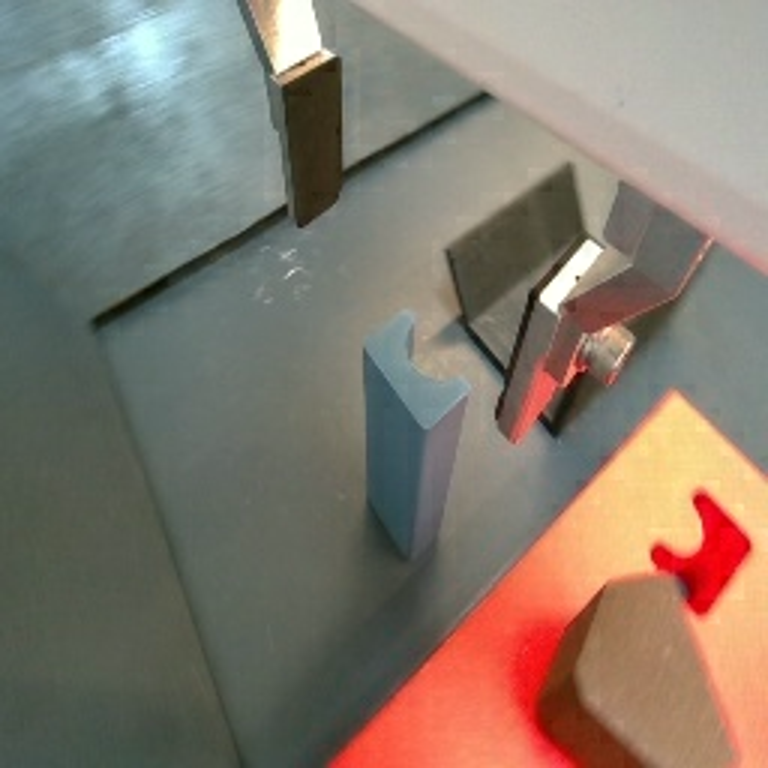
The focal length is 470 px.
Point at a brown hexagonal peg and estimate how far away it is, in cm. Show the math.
Location: (628, 685)
Edge pixels: (542, 716), (704, 662)
Span in the image = √((704 - 542)² + (716 - 662)²) = 171 px
Actual span ≈ 5.1 cm
Distance = focal length × actual span / span in the image = 470 × 5.1 / 171 = 14.0 cm
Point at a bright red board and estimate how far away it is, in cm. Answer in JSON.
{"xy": [472, 703], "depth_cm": 17.2}
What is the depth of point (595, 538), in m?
0.199
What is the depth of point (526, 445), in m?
0.277
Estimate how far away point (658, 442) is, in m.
0.220
